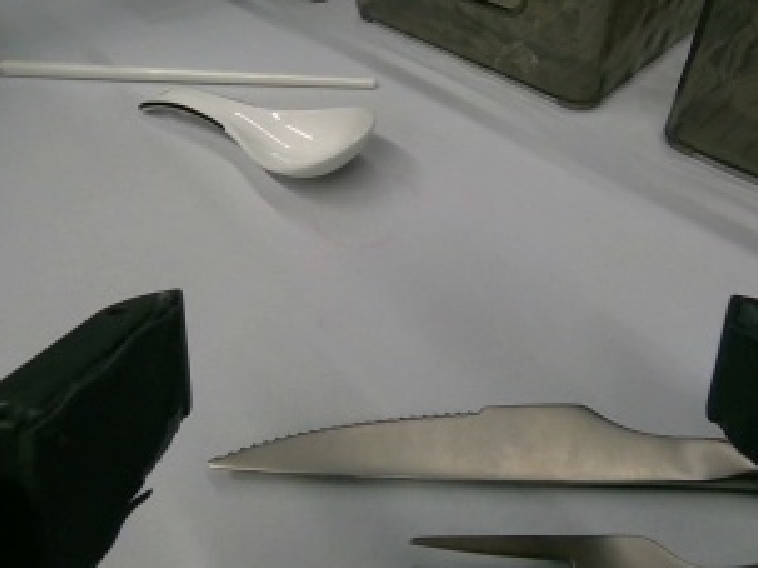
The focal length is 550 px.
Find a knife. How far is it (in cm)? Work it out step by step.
Pixel: (509, 444)
Opposite edges: (493, 482), (496, 407)
Size in the image = √((496 - 493)² + (482 - 407)²) = 75 px
Physical size ≈ 1.9 cm
Distance from the camera = focal length · physical size / size in the image = 550 · 1.9 / 75 = 13.9 cm
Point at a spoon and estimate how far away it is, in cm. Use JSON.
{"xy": [301, 141], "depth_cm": 20.8}
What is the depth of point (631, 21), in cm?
20.6
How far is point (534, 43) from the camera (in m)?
0.219
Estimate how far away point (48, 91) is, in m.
0.285
